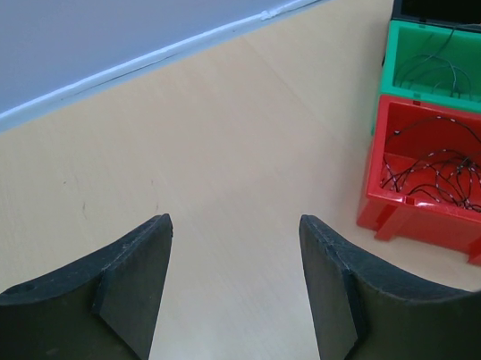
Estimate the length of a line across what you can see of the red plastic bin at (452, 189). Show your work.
True size ≈ 12.9 cm
Edge pixels: (442, 246), (468, 112)
Apparent size = √((468 - 442)² + (246 - 112)²) = 136 px
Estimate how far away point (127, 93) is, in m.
0.460
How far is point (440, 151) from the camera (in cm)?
37.2
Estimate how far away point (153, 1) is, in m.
0.445
